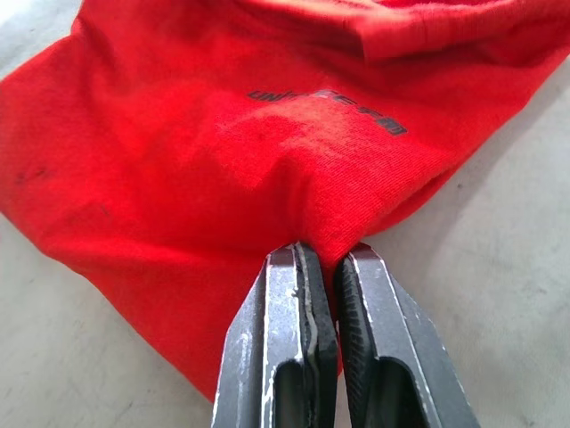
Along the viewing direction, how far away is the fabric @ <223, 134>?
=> 0.13 meters
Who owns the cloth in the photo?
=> The photo doesn't show who owns the cloth, so I can't tell.
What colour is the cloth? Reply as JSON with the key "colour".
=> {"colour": "red"}
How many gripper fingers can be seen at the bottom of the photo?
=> Two gripper fingers
